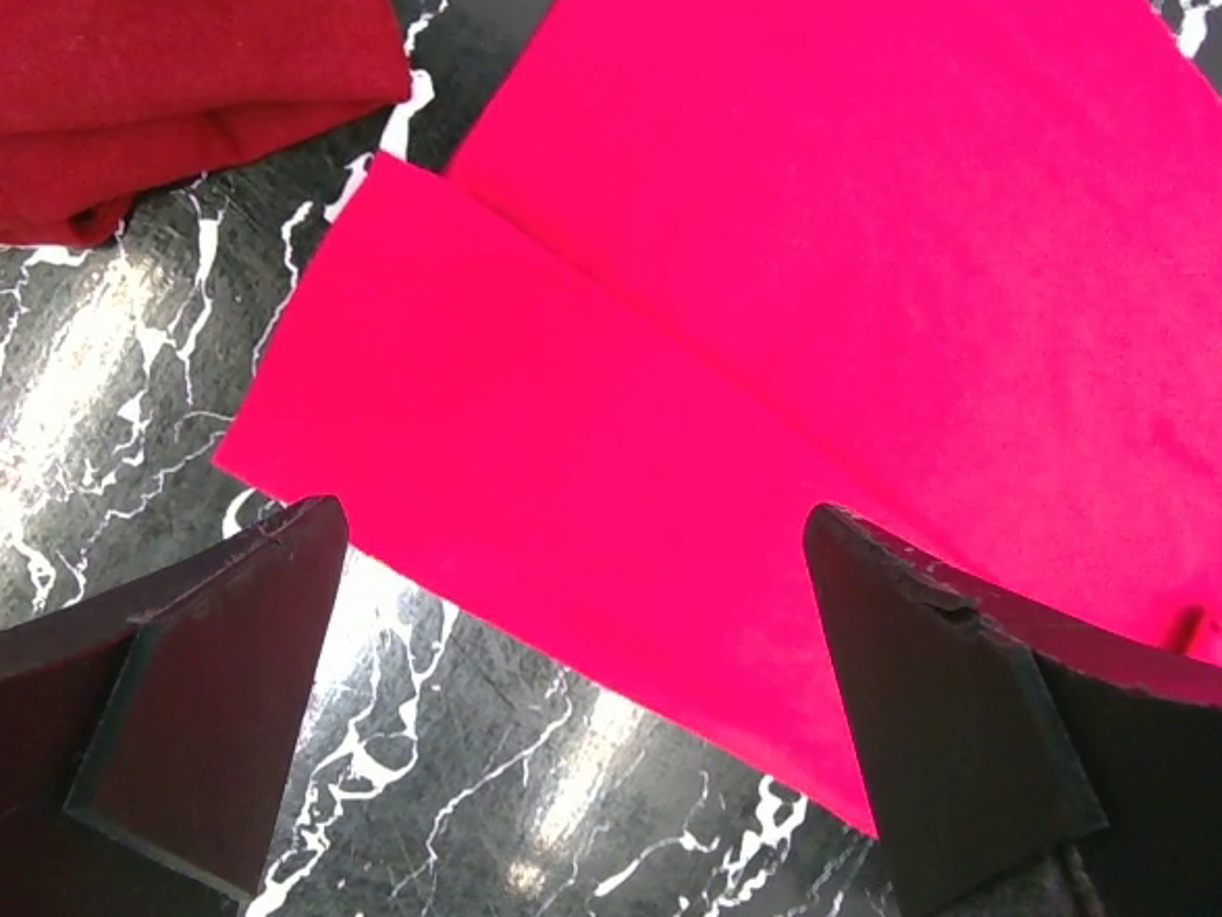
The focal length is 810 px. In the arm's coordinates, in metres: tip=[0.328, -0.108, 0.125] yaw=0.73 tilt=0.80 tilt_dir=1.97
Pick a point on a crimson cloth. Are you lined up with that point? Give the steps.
Crimson cloth: pixel (109, 59)
Where the gripper would land if lowered vertically: (466, 448)
Offset right in the picture ≈ -0.091 m
Offset up in the picture ≈ 0.100 m
Picture right, in the arm's axes = (cos(yaw), sin(yaw)) = (cos(0.73), sin(0.73)) = (0.745, 0.667)
Picture up, in the arm's axes = (-sin(yaw), cos(yaw)) = (-0.667, 0.745)
Move = offset right · picture right + offset up · picture up = -0.091 · (0.745, 0.667) + 0.100 · (-0.667, 0.745) = (-0.134, 0.014) m
Goal = tip + move = (0.328, -0.108) + (-0.134, 0.014) = (0.194, -0.094) m
Length of the move = √((-0.134)² + 0.014²) = 0.135 m
Lined up (within 0.02 m)? 0.135 ≥ 0.02, so no
